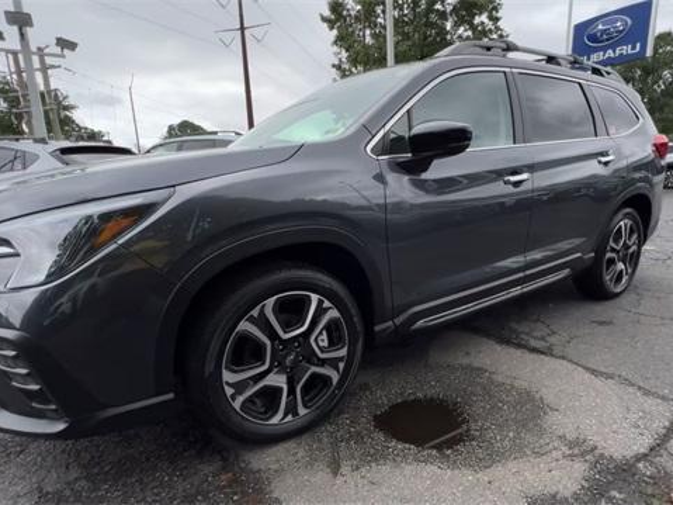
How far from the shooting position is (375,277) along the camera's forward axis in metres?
2.26

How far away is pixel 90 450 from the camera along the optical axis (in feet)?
6.80

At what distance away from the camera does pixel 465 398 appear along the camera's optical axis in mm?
2524

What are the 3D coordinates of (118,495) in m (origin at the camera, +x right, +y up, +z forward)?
(-0.86, -0.96, 1.81)

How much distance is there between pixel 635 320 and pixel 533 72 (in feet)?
6.44

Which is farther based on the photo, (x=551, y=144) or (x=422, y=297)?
(x=551, y=144)

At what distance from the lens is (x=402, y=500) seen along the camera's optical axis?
1.81 m

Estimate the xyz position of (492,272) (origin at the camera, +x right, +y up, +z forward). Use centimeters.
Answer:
(90, -11, 282)

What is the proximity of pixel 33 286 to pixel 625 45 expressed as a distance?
20.8 meters

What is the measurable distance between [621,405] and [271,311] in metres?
1.82

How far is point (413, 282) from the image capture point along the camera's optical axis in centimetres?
242

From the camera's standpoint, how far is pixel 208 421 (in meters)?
1.88

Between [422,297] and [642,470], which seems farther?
[422,297]

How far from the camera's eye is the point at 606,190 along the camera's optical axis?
355cm

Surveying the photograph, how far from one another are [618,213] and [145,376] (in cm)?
366

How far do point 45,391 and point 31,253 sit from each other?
0.47 m

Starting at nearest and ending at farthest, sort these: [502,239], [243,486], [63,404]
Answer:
[63,404] < [243,486] < [502,239]

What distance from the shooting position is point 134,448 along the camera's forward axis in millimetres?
2093

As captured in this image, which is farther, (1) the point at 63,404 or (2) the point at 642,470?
(2) the point at 642,470

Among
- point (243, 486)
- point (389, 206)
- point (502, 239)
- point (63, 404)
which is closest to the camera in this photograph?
point (63, 404)

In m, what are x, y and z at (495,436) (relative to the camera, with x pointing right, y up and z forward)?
(0.71, -0.83, 2.19)

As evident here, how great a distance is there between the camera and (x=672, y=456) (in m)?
2.06

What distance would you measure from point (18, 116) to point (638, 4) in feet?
122
